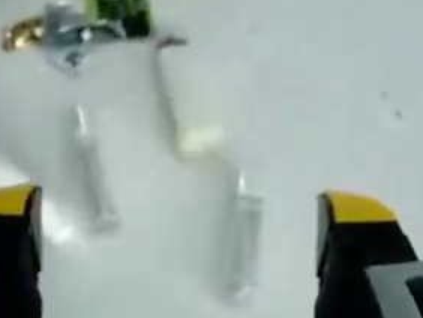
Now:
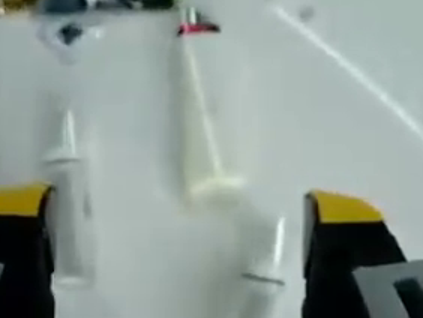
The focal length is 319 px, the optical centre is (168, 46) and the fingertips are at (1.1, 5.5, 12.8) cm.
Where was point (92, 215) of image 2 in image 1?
[110, 177]
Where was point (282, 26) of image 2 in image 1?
[248, 43]
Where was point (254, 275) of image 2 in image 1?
[243, 196]
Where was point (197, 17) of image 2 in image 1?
[168, 37]
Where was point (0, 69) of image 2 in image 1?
[18, 89]
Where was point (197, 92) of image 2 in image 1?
[176, 84]
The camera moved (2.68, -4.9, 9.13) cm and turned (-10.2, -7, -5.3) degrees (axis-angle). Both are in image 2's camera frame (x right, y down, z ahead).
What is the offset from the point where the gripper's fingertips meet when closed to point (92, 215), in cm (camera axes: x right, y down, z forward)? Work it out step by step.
Match in image 1: (110, 177)
Lens distortion: too large to triangulate
Depth ≈ 19.3 cm
Right of the camera ≈ -5.2 cm
Down from the camera ≈ 11.6 cm
Offset = (right, down, depth) - fingertips = (-5.2, 11.6, 19.3) - (1.1, 5.5, 12.8) = (-6.3, 6.1, 6.5) cm
Would closing now pinch that exact spot? no
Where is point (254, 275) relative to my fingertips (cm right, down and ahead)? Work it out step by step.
Match in image 1: (243, 196)
Lens distortion: too large to triangulate
Depth ≈ 15.1 cm
Right of the camera ≈ 5.2 cm
Down from the camera ≈ 13.8 cm
Offset = (right, down, depth) - fingertips = (5.2, 13.8, 15.1) - (1.1, 5.5, 12.8) = (4.1, 8.3, 2.3) cm
Would closing now pinch that exact spot? no
